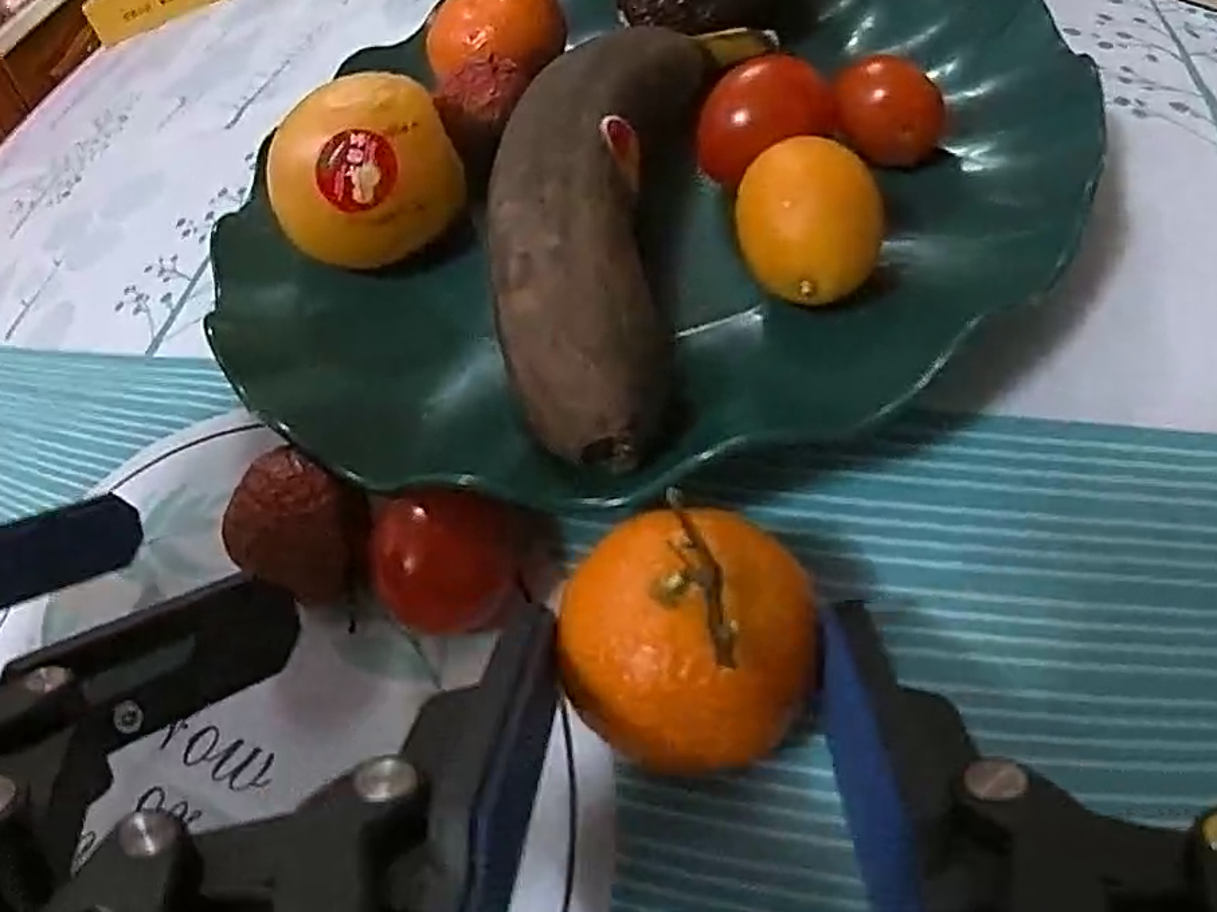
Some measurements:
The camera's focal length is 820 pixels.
Q: What's the minimum gripper opening that fits around the orange at [685, 622]?
[A] 7.0 cm
[B] 3.7 cm
A: B
Q: What distance is the orange at [685, 622] from the camera at?
[A] 6.6 cm
[B] 10.7 cm
A: B
Q: What's the camera's distance to the reddish-brown fruit at [297, 525]?
[A] 14.0 cm
[B] 6.4 cm
A: A
